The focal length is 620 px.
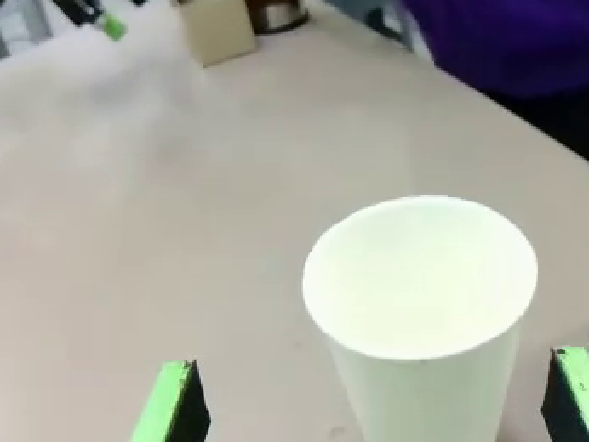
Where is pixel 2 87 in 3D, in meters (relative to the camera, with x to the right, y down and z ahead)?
(-0.488, -0.219, 0.941)

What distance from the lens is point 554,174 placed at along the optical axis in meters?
0.508

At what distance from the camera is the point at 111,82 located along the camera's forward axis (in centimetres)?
84.7

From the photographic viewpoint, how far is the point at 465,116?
604 mm

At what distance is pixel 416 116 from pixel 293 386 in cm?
33.7

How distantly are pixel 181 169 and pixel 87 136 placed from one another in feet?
0.595

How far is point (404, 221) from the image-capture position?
26.5 centimetres

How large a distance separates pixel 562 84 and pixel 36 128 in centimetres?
67.3

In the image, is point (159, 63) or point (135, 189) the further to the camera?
point (159, 63)

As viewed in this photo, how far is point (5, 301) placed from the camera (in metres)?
0.520

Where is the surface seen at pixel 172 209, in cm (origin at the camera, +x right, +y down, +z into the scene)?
(-11.4, -1.0, 57.6)

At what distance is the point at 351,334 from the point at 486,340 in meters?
0.083

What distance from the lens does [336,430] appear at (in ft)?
1.191

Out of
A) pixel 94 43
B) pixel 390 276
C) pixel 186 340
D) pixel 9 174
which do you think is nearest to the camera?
pixel 390 276

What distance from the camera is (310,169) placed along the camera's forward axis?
585 millimetres

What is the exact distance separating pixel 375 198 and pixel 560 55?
0.301 m

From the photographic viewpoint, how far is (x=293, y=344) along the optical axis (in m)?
0.423

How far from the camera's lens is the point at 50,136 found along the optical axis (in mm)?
756

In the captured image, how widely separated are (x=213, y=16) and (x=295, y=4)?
0.140 m

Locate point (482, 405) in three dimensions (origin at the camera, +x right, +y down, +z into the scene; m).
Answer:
(0.073, 0.073, 0.230)

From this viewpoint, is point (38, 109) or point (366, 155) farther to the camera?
point (38, 109)

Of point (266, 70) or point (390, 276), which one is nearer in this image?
point (390, 276)

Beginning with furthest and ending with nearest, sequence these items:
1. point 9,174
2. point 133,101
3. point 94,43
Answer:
point 94,43, point 133,101, point 9,174
